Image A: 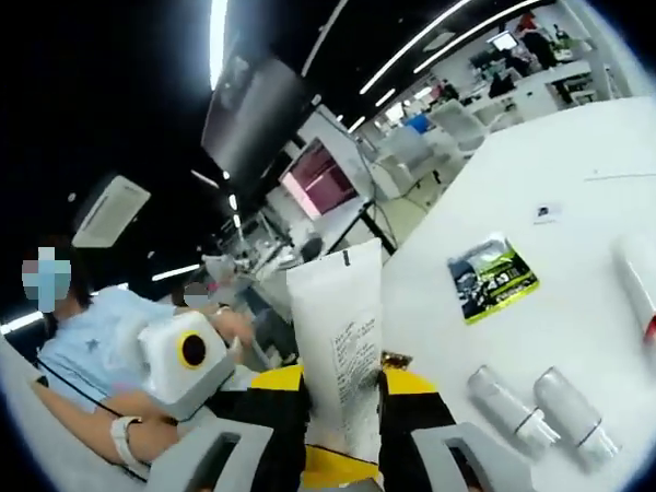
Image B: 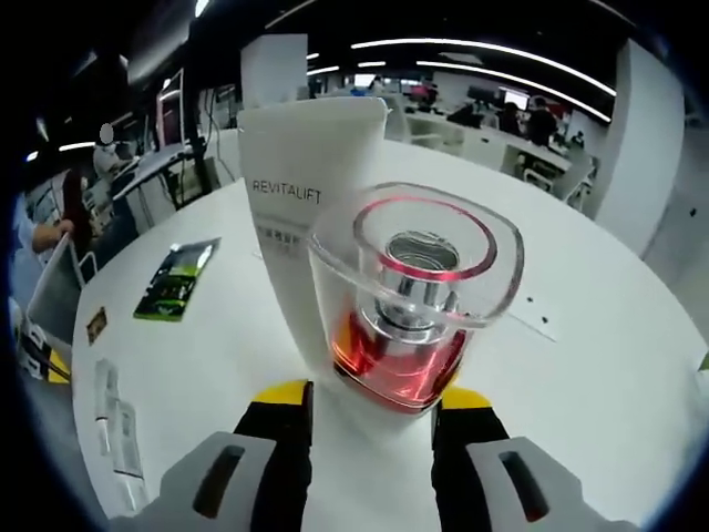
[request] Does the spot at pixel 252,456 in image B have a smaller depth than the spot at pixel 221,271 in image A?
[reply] yes
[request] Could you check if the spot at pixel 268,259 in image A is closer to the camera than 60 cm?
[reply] no
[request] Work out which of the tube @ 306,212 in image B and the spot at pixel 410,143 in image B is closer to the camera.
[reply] the tube @ 306,212 in image B
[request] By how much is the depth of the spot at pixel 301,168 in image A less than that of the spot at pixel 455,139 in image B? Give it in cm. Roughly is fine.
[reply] 97 cm
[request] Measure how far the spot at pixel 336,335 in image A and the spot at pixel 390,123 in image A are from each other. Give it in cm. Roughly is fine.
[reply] 554 cm
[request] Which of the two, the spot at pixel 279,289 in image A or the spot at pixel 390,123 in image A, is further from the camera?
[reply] the spot at pixel 390,123 in image A
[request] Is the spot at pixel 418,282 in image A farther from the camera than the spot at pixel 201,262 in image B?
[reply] yes
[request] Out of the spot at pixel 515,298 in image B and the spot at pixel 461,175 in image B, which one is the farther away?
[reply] the spot at pixel 461,175 in image B
